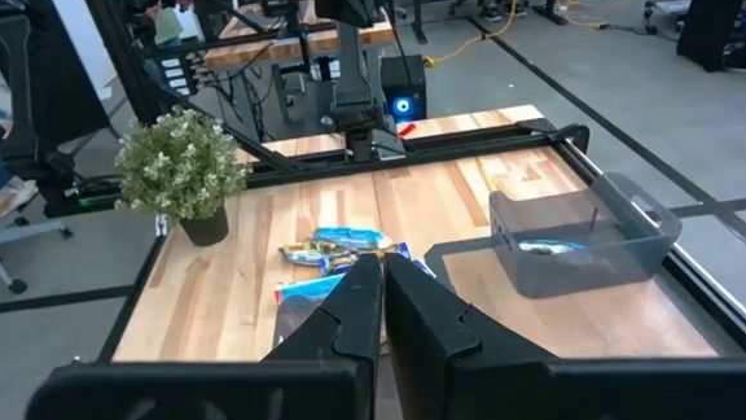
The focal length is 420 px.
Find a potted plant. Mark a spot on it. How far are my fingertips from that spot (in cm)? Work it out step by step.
Where the fingertips would meet: at (389, 274), depth ≈ 10.9 cm
Potted plant: at (183, 171), depth ≈ 56.9 cm
Ahead = object depth − fingertip depth = 56.9 − 10.9 = 46.0 cm
Right of the fingertips ≈ -23.3 cm
Down from the fingertips ≈ -6.0 cm
Total distance = √(ahead² + right² + down²) = √(46.0² + (-23.3)² + (-6.0)²) = 51.9 cm
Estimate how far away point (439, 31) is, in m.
4.389
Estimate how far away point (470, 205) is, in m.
0.693
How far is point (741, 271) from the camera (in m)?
1.506
